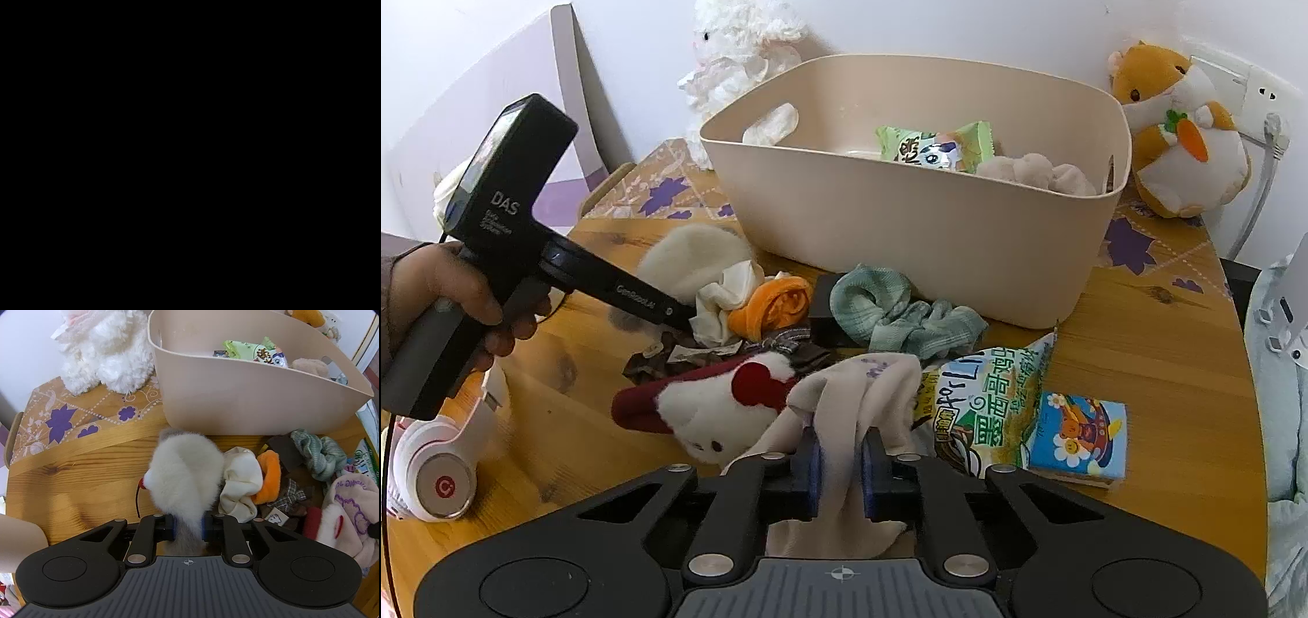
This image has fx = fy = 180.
<question>how far is it the wrinkled white cloth at (239, 481) to the fluffy white plush toy at (185, 476)
[cm]</question>
<answer>Approximately 5.6 centimeters.</answer>
<question>Give an estimate of the distance between the spot at (122, 511) and the tabletop at (71, 481). [cm]</question>
<answer>It comes to 8.4 centimeters.</answer>
<question>Checking: how far is the spot at (104, 533) from my camera right now (cm)?</question>
<answer>About 8.2 centimeters.</answer>
<question>What's the spatial distance between the spot at (136, 517) and the spot at (225, 533) (cm)?</question>
<answer>I'd say 11.7 centimeters.</answer>
